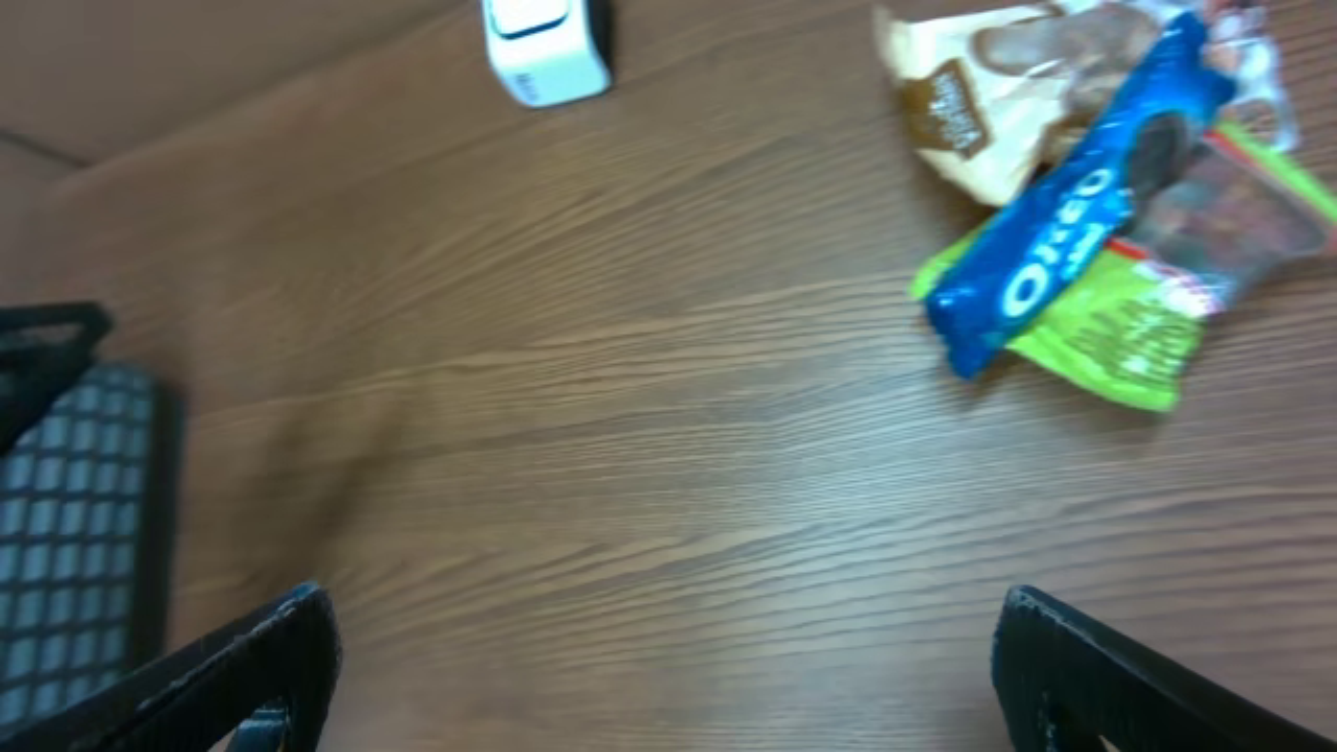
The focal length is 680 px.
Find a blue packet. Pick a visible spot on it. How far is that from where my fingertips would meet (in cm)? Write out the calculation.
Where the fingertips would meet: at (660, 621), depth ≈ 9.5 cm
Blue packet: at (1041, 239), depth ≈ 34.1 cm
Ahead = object depth - fingertip depth = 34.1 - 9.5 = 24.6 cm
Right of the fingertips ≈ 19.2 cm
Down from the fingertips ≈ -10.2 cm
Distance = √(ahead² + right² + down²) = √(24.6² + 19.2² + (-10.2)²) = 32.8 cm
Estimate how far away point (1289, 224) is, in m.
0.32
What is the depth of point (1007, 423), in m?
0.41
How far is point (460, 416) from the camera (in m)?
0.57
